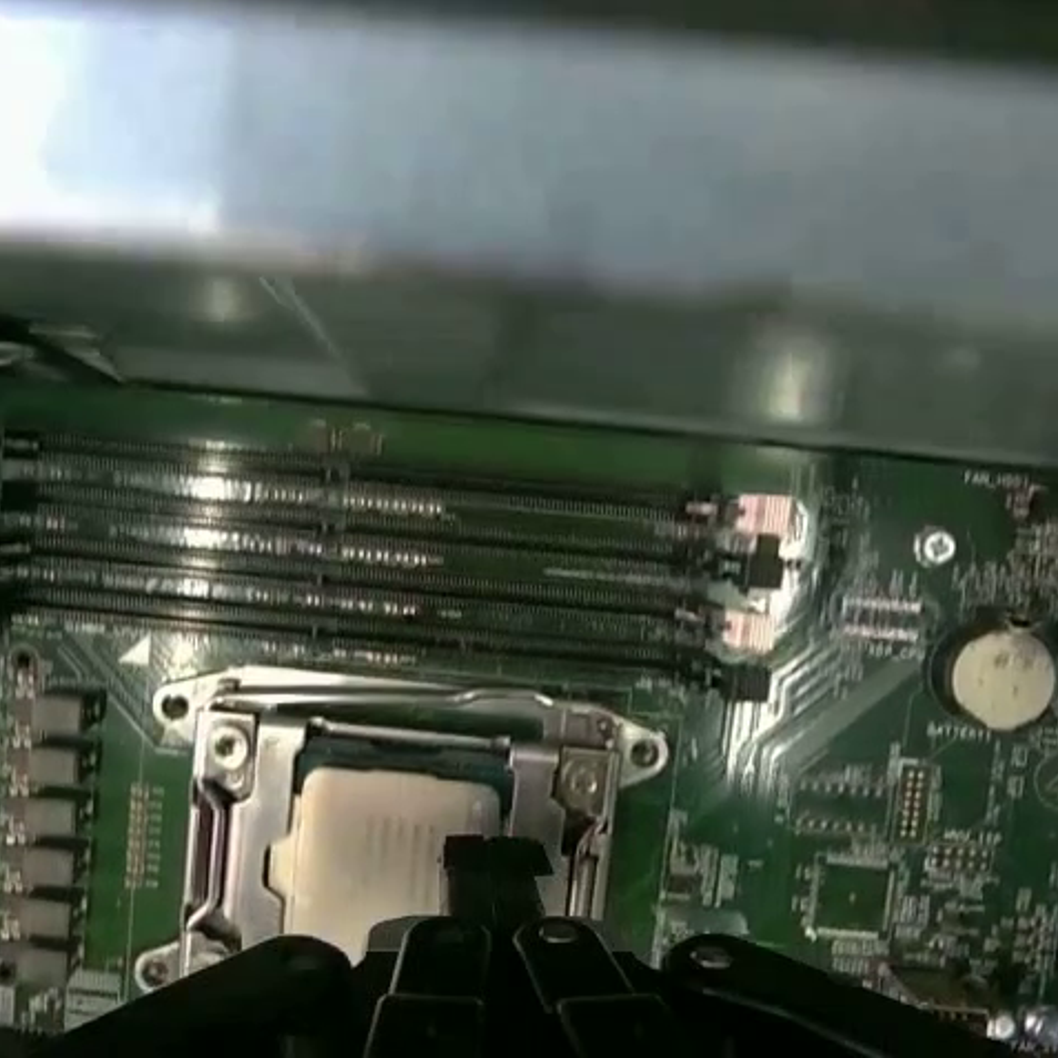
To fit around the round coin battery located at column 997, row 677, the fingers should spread 21 millimeters.
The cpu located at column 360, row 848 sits 173 millimeters from the camera.
